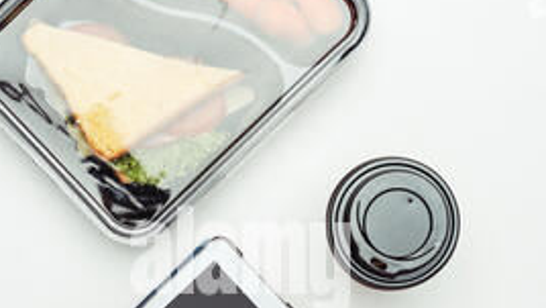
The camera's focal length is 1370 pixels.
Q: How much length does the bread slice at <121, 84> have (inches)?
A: 5.2 in
